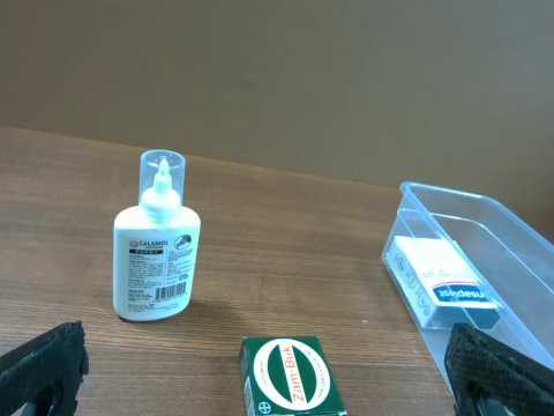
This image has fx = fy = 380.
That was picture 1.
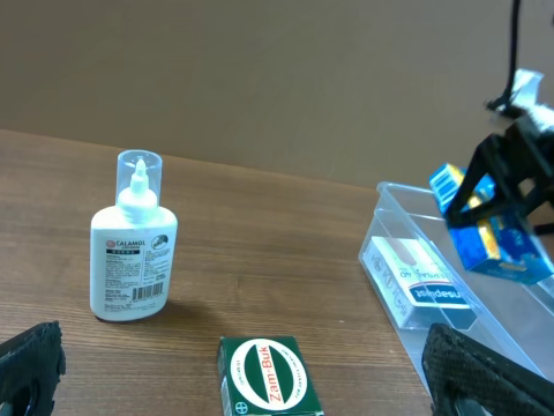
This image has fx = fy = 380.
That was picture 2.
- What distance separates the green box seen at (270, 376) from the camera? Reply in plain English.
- Maybe 0.263 m.
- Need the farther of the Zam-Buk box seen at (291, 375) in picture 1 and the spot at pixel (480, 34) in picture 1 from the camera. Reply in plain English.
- It would be the spot at pixel (480, 34) in picture 1.
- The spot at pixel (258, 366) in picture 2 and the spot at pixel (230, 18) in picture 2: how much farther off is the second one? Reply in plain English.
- It's 0.247 m farther away.
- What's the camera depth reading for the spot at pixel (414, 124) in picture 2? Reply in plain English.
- 0.647 m or so.
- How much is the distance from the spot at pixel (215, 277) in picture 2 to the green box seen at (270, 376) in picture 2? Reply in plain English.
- Best guess: 0.137 m.
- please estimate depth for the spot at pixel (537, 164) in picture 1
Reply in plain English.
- 0.695 m or so.
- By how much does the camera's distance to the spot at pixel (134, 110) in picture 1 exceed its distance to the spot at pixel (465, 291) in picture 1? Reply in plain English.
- That's about 0.214 m.
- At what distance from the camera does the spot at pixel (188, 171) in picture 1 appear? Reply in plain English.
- Approximately 0.557 m.
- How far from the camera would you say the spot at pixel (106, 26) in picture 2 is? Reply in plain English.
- About 0.491 m.
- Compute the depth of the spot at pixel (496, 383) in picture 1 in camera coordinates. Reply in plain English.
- Depth: 0.076 m.
